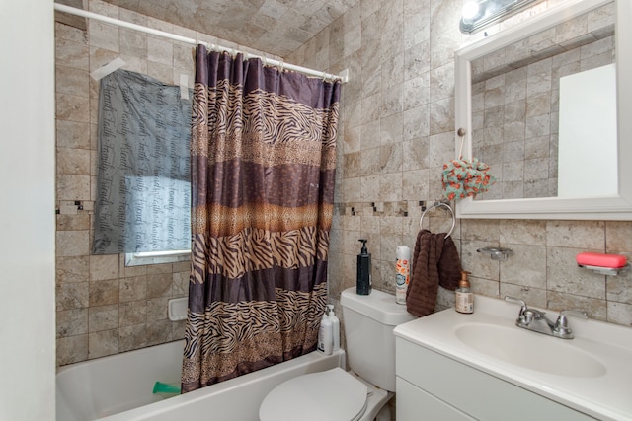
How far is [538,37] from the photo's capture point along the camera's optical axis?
0.99 m

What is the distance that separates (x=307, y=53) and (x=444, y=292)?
191 centimetres

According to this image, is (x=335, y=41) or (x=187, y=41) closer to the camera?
(x=187, y=41)

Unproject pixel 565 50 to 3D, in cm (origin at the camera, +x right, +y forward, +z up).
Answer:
(83, 94, 53)

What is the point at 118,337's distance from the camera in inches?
68.5

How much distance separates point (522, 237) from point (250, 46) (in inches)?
87.5

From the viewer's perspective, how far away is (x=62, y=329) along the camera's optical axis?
160cm

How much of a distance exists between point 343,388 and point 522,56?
4.99ft

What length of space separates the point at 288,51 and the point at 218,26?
566 millimetres

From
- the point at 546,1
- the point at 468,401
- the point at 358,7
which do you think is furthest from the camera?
the point at 358,7

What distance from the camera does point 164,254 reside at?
1862mm

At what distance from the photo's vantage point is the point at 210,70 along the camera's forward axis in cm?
143

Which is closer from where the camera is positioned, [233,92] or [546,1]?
[546,1]

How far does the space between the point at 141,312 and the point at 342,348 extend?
1293 mm

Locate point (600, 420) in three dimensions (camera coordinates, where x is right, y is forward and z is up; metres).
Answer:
(0.59, 0.59, -0.44)

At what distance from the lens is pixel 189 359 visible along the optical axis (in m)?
1.33

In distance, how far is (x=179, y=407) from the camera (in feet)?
4.11

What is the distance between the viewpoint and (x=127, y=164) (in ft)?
5.63

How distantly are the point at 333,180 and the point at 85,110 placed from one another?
1.52m

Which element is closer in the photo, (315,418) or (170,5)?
(315,418)

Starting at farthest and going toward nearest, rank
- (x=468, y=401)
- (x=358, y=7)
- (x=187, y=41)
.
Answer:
(x=358, y=7) > (x=187, y=41) > (x=468, y=401)

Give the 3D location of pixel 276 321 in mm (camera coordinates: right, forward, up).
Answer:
(-225, 1592, -627)

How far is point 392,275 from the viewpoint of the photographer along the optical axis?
4.94 feet
